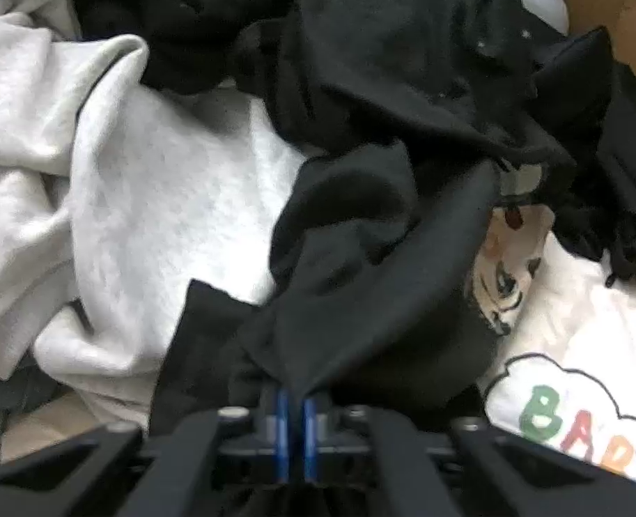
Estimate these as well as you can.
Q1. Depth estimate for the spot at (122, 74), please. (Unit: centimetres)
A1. Looks like 21.7 centimetres.

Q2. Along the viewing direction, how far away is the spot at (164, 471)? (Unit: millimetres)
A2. Roughly 71 millimetres.

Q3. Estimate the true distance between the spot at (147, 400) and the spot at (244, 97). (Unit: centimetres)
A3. I'd say 19.8 centimetres.

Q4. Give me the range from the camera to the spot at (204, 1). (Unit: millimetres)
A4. About 285 millimetres.

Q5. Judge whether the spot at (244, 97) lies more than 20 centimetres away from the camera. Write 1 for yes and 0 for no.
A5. 1

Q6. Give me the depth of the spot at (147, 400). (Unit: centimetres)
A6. Roughly 20.4 centimetres from the viewpoint.

